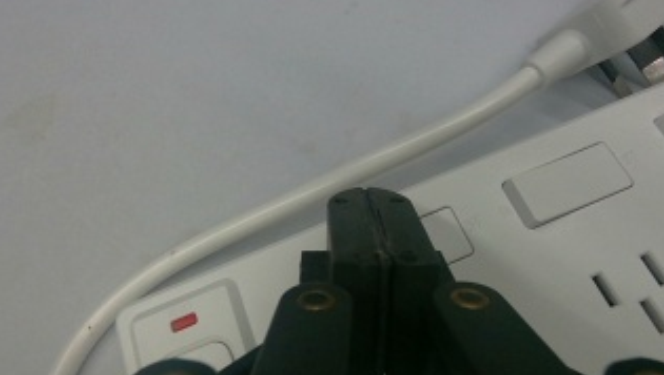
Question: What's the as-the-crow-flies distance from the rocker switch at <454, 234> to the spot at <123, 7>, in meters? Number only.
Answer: 0.168

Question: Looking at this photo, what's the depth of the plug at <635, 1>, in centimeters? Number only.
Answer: 12.5

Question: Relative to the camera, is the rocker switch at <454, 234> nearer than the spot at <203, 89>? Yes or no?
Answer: Yes.

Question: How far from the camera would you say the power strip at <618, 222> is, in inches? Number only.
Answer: 4.4

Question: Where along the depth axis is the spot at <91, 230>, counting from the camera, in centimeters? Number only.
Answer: 15.5

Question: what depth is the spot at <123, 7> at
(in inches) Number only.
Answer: 7.6

